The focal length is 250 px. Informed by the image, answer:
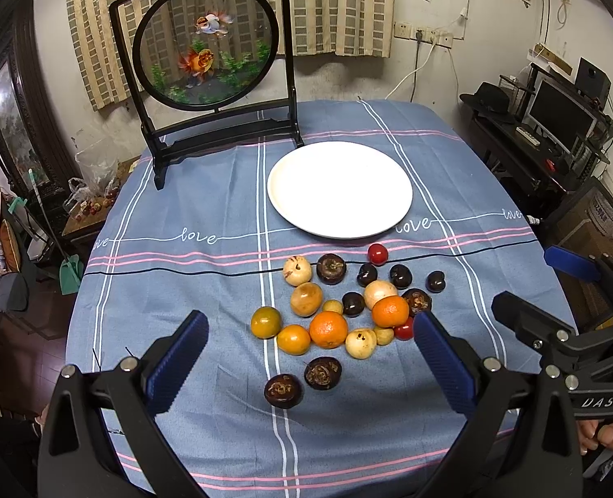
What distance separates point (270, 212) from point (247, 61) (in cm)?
32.3

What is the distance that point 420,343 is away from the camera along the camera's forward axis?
10.1 centimetres

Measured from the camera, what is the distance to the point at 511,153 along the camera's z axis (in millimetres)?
770

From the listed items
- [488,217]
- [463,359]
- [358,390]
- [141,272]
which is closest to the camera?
[463,359]

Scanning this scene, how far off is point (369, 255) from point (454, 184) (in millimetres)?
273

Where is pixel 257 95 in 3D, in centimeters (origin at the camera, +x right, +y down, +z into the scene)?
(-24.1, -73.8, 103.2)

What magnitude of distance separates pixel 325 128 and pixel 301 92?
66.1 cm

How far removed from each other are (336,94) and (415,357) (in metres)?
1.199

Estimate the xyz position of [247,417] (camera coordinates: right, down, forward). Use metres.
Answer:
(-0.070, 0.201, 0.243)

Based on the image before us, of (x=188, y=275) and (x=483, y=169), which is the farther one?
(x=483, y=169)

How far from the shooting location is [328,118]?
60.3cm

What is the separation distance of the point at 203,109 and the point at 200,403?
543 millimetres

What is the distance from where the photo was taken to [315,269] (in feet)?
1.199

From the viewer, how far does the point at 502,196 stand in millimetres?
425

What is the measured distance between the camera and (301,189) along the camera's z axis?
454 millimetres

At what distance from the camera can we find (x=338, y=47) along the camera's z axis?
74.9cm

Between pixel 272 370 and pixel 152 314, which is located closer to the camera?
pixel 272 370

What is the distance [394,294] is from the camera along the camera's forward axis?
306 millimetres

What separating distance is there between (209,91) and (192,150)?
0.157m

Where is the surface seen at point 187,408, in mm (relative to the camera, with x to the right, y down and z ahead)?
(-152, 204, 246)

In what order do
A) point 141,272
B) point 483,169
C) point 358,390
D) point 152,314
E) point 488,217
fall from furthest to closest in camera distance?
1. point 483,169
2. point 488,217
3. point 141,272
4. point 152,314
5. point 358,390

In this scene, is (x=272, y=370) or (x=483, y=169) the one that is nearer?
(x=272, y=370)

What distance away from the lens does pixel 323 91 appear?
1051mm
